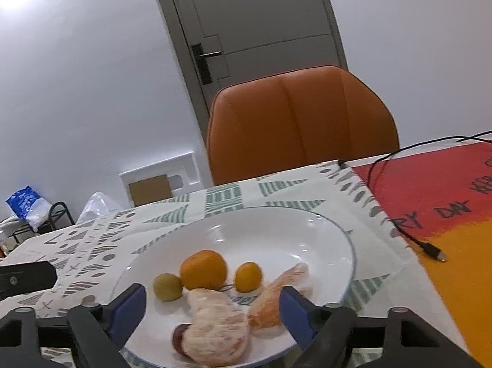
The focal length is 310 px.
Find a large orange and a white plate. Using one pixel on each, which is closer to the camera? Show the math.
Large orange: pixel (205, 268), depth ≈ 26.3 cm
White plate: pixel (272, 236), depth ≈ 30.2 cm
Comparison: 26.3 < 30.2
Closer: large orange
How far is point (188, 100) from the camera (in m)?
1.599
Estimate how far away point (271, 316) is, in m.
0.215
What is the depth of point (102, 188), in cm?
184.7
